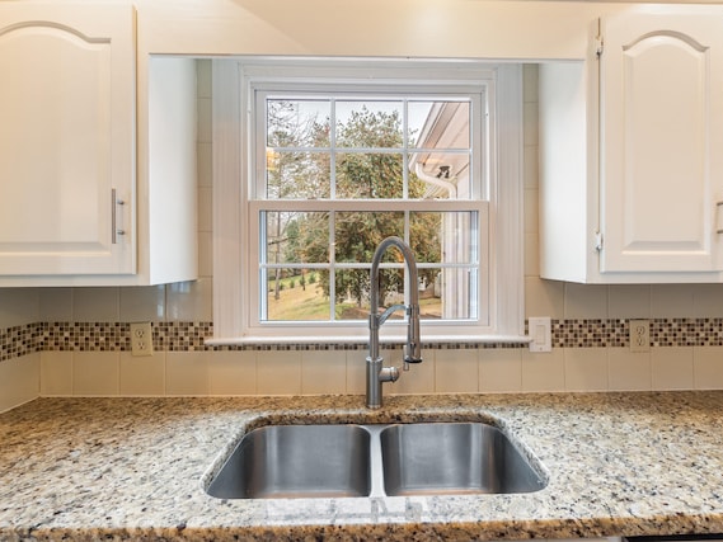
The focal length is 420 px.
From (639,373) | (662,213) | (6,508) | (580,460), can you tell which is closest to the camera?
(6,508)

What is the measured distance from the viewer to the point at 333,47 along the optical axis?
3.85 feet

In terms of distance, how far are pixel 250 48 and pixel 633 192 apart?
1125 millimetres

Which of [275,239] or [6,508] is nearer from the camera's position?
[6,508]

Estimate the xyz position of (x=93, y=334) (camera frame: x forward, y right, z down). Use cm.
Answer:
(148, -91, 22)

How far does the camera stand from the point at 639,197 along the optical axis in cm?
115

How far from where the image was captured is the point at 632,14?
115cm

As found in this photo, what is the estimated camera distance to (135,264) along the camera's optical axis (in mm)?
1154

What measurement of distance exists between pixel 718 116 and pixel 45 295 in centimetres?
214

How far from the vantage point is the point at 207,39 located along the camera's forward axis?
46.0 inches

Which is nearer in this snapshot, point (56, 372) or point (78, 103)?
point (78, 103)

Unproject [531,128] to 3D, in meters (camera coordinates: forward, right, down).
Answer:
(1.49, 0.61, -0.51)

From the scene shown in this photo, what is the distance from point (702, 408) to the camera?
1.29 meters

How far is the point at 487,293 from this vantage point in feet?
5.09

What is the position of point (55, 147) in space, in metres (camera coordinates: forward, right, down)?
(1.13, -0.79, -0.32)

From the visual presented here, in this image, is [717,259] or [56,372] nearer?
[717,259]

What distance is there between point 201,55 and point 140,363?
1.01 metres

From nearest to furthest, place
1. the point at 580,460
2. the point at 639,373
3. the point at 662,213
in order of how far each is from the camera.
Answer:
1. the point at 580,460
2. the point at 662,213
3. the point at 639,373

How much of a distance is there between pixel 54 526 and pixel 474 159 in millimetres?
1534

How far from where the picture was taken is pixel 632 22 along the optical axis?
1143mm

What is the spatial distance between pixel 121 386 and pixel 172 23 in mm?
1149

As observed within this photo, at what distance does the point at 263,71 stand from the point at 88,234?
2.63ft

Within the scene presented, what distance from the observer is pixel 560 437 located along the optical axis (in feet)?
3.59
